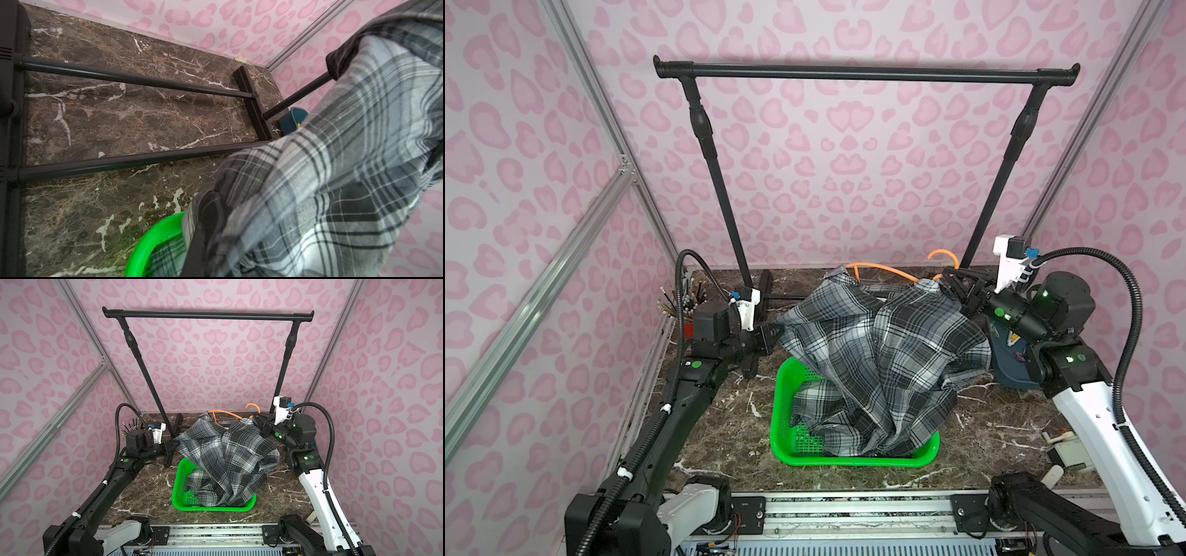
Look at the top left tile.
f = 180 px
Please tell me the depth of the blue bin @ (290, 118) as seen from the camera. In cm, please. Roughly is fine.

64 cm

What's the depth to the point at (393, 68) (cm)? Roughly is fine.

11 cm

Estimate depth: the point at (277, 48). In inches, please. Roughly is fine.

31 in

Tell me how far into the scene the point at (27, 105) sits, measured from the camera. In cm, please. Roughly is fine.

23 cm

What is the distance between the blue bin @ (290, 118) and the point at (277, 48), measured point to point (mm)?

343 mm

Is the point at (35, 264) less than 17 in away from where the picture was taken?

yes

